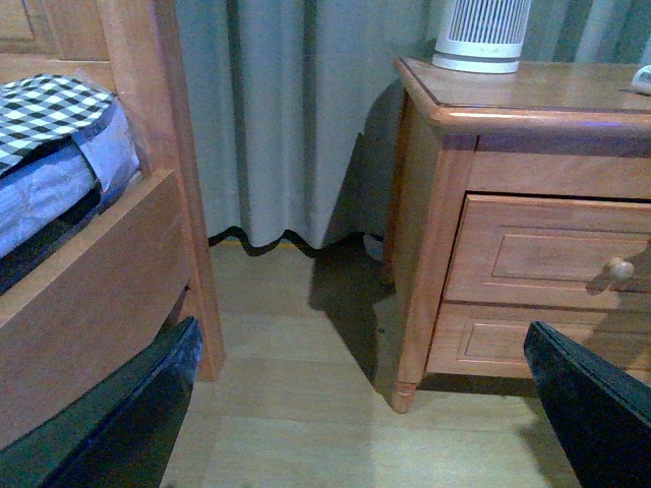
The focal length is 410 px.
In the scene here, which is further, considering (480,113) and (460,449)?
(460,449)

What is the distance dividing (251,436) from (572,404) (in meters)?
0.61

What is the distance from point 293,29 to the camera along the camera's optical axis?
2.644ft

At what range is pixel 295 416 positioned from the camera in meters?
0.64

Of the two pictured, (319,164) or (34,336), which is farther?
(319,164)

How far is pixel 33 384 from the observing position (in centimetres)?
27.4

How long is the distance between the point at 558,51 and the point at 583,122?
1.602ft

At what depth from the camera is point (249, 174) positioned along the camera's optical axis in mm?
927

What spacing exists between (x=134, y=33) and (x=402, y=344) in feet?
1.62

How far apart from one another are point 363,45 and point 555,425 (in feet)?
2.69

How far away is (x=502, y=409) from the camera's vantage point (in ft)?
2.13

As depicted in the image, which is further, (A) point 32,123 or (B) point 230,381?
(B) point 230,381

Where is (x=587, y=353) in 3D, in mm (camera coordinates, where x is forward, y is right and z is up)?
(85, 56, -22)

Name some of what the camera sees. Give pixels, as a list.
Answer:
- nightstand (487, 111)

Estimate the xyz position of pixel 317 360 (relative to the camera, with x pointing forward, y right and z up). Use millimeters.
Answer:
(744, -13, -203)

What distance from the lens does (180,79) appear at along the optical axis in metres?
0.49

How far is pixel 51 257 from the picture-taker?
1.015 ft

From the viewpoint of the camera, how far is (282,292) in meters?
0.92
